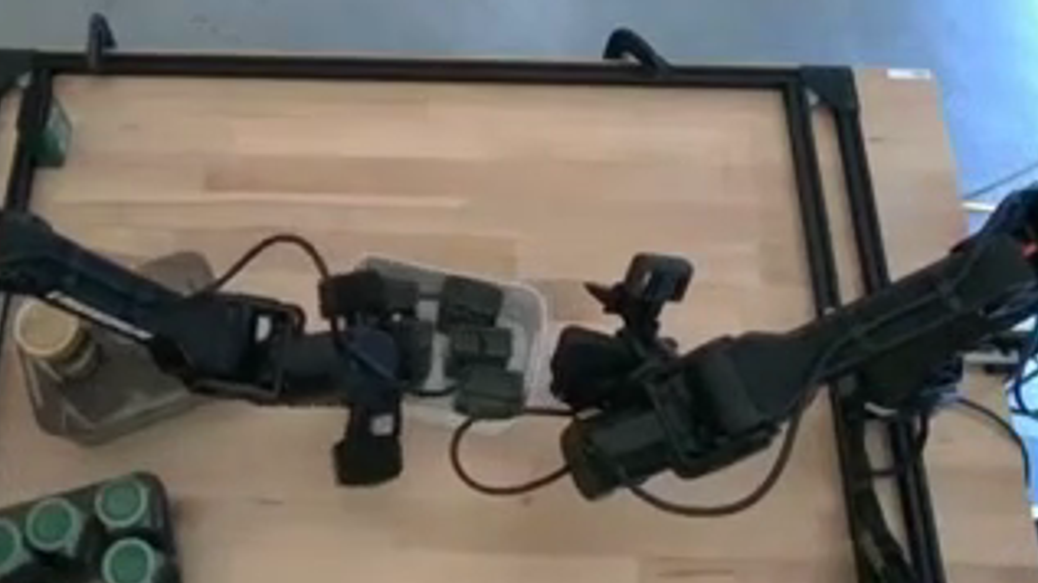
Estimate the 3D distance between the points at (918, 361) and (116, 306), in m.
0.664
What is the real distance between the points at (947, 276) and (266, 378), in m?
0.486
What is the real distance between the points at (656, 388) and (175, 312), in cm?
36.6
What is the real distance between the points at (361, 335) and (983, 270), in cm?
43.2
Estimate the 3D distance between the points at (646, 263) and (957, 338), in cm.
25.4
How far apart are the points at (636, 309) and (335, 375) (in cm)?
26.2
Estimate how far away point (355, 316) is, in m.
0.958
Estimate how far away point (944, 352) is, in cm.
85.4
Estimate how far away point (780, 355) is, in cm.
71.9
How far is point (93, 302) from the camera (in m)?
0.735
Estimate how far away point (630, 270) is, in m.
0.858
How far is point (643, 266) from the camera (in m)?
0.846
